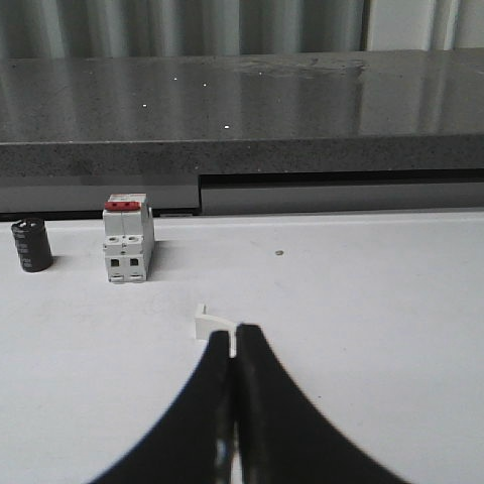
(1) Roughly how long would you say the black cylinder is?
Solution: around 0.054 metres
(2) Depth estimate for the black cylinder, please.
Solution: around 0.475 metres
